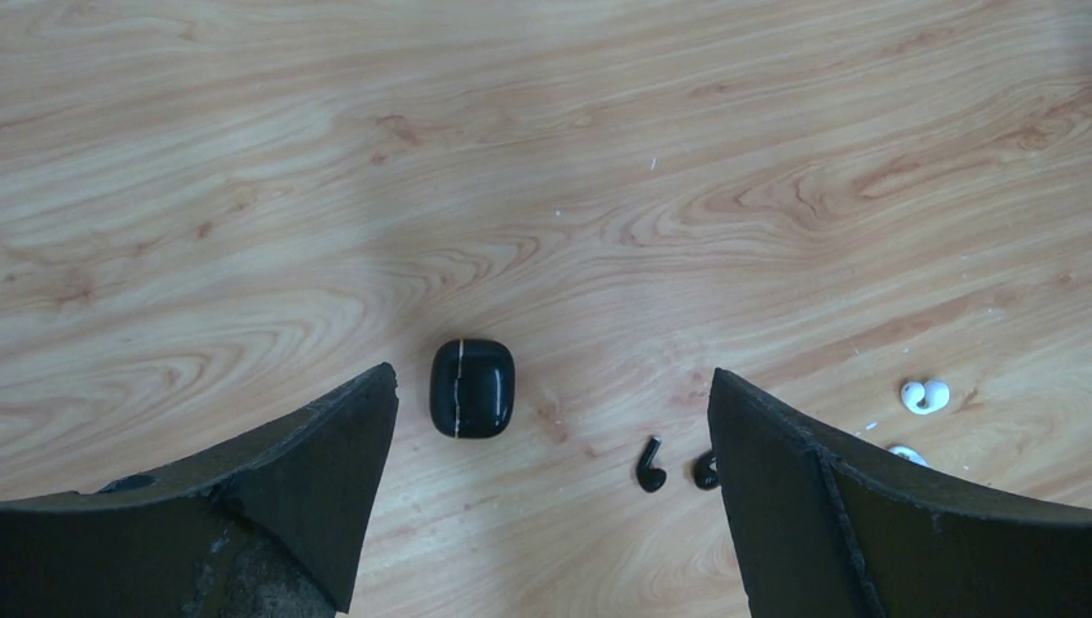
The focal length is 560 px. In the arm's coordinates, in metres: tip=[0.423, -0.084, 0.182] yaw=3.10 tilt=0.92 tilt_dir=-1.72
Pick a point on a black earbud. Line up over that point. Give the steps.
Black earbud: pixel (649, 475)
Spot straight below the gripper: (511, 352)
Error right in the picture ≈ 0.084 m
Error up in the picture ≈ -0.074 m
Picture right, in the arm's axes = (cos(yaw), sin(yaw)) = (cos(3.10), sin(3.10)) = (-0.999, 0.042)
Picture up, in the arm's axes = (-sin(yaw), cos(yaw)) = (-0.042, -0.999)
Move = error right × picture right + error up × picture up = 0.084 × (-0.999, 0.042) + (-0.074) × (-0.042, -0.999) = (-0.081, 0.077) m
Goal = tip + move = (0.423, -0.084) + (-0.081, 0.077) = (0.342, -0.007) m
Length of the move = √((-0.081)² + 0.077²) = 0.112 m
Lined up to begin with (within 0.02 m)? 0.112 ≥ 0.02, so no
